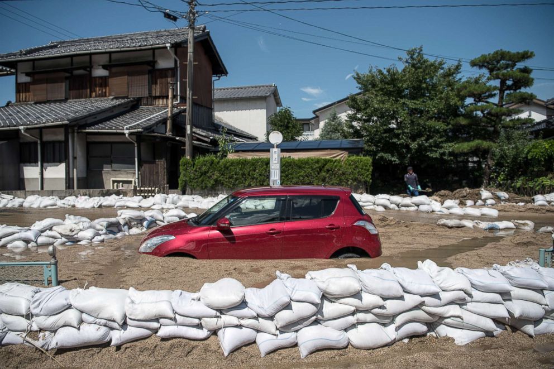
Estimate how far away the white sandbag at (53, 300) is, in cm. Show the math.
Opposite edges: (30, 306), (69, 298)
Actual size ≈ 38.2 cm
Apparent size = √((69 − 30)² + (306 − 298)²) = 40 px
Focal length ≈ 390 px
Distance from the camera = focal length × actual size / apparent size = 390 × 38.2 / 40 = 372.5 cm
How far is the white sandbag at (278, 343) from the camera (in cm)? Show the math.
Opposite edges: (257, 346), (296, 332)
Actual size ≈ 38.4 cm
Apparent size = √((296 − 257)² + (346 − 332)²) = 41 px
Distance from the camera = focal length × actual size / apparent size = 390 × 38.4 / 41 = 365.3 cm
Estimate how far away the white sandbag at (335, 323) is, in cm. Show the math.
Opposite edges: (321, 325), (355, 318)
Actual size ≈ 33.1 cm
Apparent size = √((355 − 321)² + (325 − 318)²) = 35 px
Distance from the camera = focal length × actual size / apparent size = 390 × 33.1 / 35 = 368.8 cm
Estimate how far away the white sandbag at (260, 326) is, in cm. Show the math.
Opposite edges: (239, 319), (276, 328)
Actual size ≈ 36.4 cm
Apparent size = √((276 − 239)² + (328 − 319)²) = 38 px
Distance from the camera = focal length × actual size / apparent size = 390 × 36.4 / 38 = 373.6 cm
